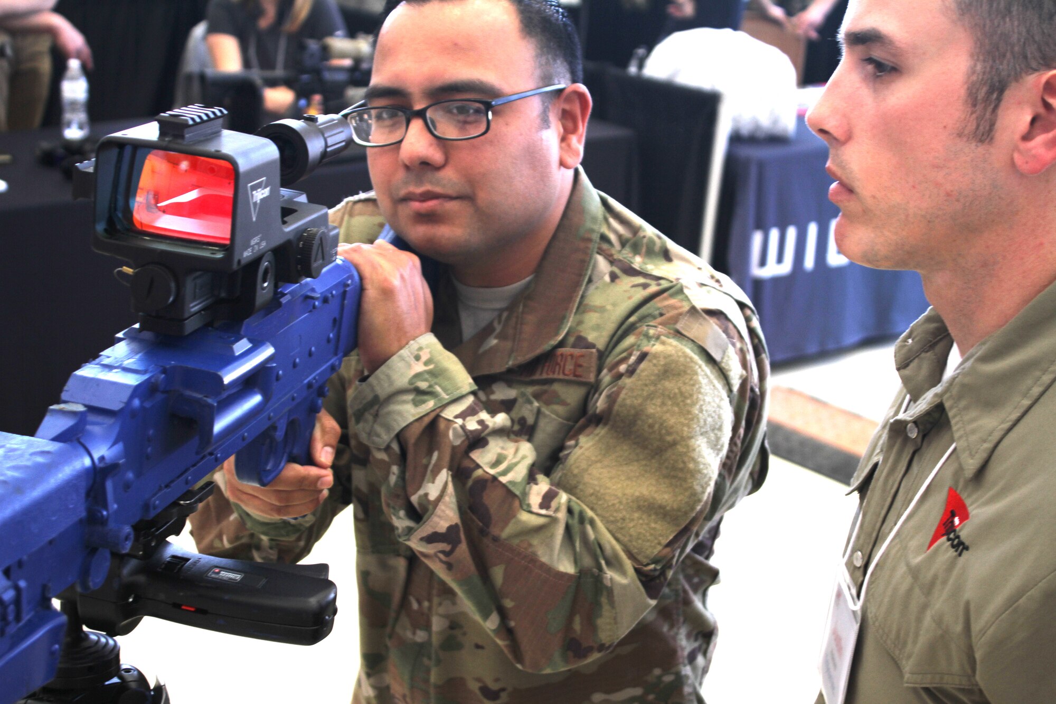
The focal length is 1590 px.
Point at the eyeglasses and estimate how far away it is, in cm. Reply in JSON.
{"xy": [433, 118], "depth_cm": 140.1}
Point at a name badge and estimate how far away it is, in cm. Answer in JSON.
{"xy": [564, 366], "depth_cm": 142.8}
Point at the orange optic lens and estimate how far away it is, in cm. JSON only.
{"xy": [185, 198], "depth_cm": 113.0}
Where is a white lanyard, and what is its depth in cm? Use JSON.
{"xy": [893, 529], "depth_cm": 123.3}
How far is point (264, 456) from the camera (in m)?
1.30
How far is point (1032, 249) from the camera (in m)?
1.17
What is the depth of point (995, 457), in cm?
114.2
